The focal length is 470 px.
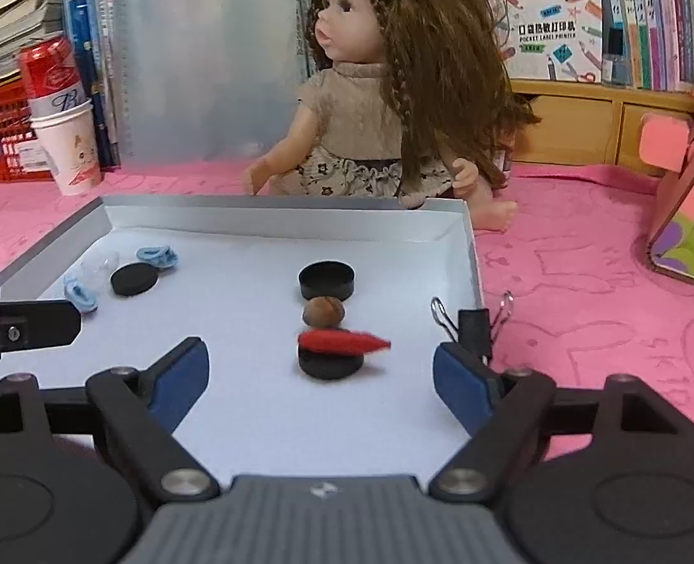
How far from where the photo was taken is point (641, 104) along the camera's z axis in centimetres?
37.9

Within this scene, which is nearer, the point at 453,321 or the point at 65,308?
the point at 65,308

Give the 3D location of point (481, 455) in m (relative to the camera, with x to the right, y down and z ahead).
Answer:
(0.020, 0.027, 0.066)

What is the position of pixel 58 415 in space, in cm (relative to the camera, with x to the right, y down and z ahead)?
(-5.6, 2.8, 7.8)

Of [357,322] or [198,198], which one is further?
[198,198]

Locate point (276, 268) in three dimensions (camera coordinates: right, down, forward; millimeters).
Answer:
(-47, -9, 316)

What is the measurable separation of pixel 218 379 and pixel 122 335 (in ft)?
0.25

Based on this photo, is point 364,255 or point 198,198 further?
point 198,198

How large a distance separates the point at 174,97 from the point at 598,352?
0.47m

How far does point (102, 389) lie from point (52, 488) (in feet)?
0.10

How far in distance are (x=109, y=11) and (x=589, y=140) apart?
1.774ft

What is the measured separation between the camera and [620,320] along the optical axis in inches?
9.95

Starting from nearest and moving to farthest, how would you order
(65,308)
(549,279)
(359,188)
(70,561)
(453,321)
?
(70,561) < (65,308) < (453,321) < (549,279) < (359,188)

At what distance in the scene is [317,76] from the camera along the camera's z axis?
1.206ft

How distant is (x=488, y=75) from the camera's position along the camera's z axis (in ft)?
1.01

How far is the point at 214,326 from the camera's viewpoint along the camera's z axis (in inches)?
10.57

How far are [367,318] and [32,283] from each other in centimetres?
24.1

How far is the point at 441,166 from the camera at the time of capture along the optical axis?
1.190ft

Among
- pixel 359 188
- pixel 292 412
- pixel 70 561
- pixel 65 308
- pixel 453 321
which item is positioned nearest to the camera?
pixel 70 561

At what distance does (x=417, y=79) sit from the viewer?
1.029 feet

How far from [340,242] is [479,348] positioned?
161mm

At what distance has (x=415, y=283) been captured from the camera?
0.958ft

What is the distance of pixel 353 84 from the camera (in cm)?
35.3
